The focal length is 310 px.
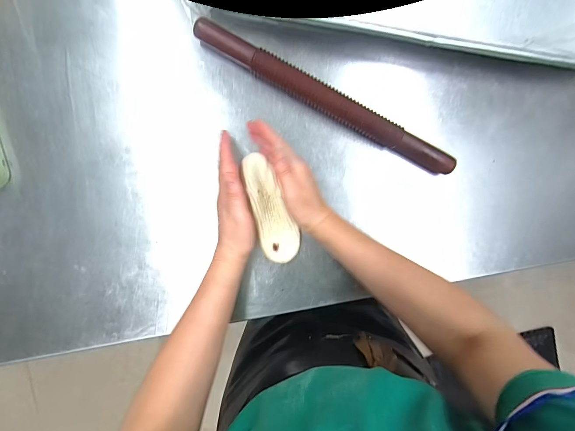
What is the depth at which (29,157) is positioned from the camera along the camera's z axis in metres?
0.437

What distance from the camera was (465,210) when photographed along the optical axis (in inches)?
19.79

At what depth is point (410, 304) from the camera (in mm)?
337

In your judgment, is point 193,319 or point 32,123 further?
point 32,123

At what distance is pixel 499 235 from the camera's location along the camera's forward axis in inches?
18.79

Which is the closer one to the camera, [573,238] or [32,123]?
[32,123]

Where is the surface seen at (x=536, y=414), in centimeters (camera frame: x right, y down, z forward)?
(17.1, 13.7, 21.5)

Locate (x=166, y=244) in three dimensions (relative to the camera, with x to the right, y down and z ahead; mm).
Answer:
(-173, 41, 448)

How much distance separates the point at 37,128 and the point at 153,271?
255 mm

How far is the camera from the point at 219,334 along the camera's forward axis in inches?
14.21

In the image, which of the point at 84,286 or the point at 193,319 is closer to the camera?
the point at 193,319

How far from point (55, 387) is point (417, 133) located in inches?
67.35

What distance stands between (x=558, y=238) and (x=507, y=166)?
0.139m

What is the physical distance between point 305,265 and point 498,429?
27.3 cm

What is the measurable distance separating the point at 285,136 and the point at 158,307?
0.307 metres

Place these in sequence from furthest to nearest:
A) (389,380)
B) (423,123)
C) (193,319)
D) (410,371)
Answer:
1. (423,123)
2. (410,371)
3. (193,319)
4. (389,380)

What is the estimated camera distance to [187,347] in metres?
0.331

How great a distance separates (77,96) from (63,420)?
158.8 centimetres

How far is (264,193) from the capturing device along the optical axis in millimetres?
426

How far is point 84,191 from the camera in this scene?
17.27 inches

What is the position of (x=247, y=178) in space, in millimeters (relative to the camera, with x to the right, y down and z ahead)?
(-53, -50, 421)

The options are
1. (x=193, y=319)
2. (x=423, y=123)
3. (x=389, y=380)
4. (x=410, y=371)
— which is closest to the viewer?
(x=389, y=380)

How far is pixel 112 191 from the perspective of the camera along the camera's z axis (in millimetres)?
440
